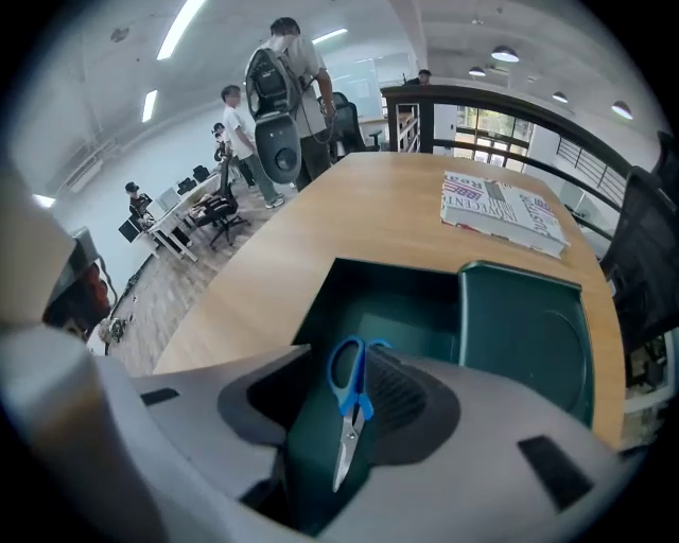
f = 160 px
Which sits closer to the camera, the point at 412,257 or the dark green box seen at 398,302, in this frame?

dark green box seen at 398,302

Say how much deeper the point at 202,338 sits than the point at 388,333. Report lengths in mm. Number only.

45

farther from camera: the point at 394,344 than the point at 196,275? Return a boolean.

False

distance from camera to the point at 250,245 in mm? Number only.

324

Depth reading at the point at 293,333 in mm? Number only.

185

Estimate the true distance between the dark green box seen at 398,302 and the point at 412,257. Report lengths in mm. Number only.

79

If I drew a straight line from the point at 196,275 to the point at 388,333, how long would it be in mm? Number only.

2380

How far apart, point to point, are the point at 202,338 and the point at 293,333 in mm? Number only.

172

